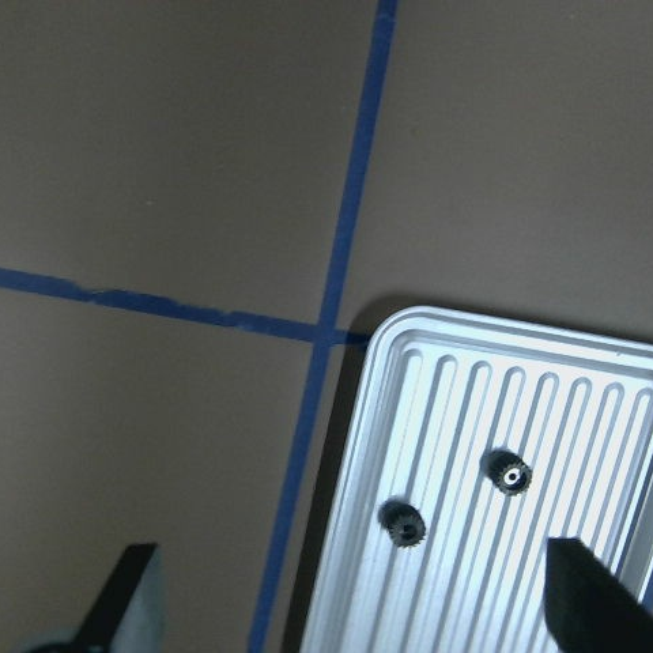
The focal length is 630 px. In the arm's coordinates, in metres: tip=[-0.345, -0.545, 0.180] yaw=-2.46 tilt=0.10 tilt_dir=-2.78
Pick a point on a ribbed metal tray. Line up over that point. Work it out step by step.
Ribbed metal tray: pixel (596, 411)
Spot straight below the gripper: (293, 384)
Error right in the picture: about 0.174 m
Error up in the picture: about -0.023 m
Picture right, in the arm's axes = (cos(yaw), sin(yaw)) = (cos(-2.46), sin(-2.46)) = (-0.777, -0.630)
Picture up, in the arm's axes = (-sin(yaw), cos(yaw)) = (0.630, -0.777)
Move = error right * picture right + error up * picture up = 0.174 * (-0.777, -0.630) + (-0.023) * (0.630, -0.777) = (-0.150, -0.092) m
Target = tip + move = (-0.345, -0.545) + (-0.150, -0.092) = (-0.495, -0.637) m
Length of the move = sqrt((-0.150)^2 + (-0.092)^2) = 0.176 m
Lined up already (within 0.02 m)? 0.176 >= 0.02, so no
